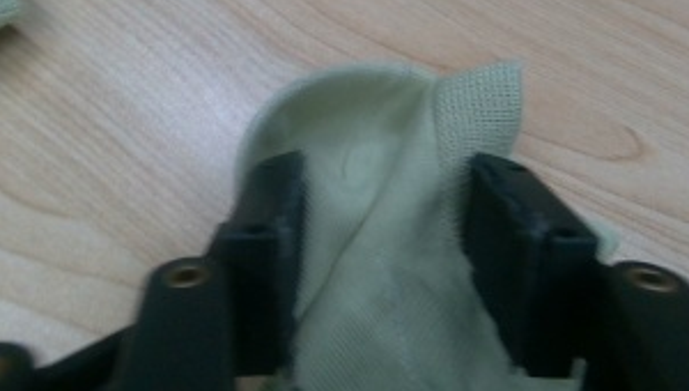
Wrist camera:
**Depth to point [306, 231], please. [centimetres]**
Somewhere near 9.2 centimetres.

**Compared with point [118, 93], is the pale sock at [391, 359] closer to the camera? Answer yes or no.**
Yes.

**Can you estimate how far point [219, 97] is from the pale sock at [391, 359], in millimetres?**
Close to 75 millimetres.

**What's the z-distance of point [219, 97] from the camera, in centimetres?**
That's 12.3 centimetres.

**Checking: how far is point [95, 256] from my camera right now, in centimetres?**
10.6 centimetres or so.

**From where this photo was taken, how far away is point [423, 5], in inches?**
Roughly 5.6 inches from the viewpoint.

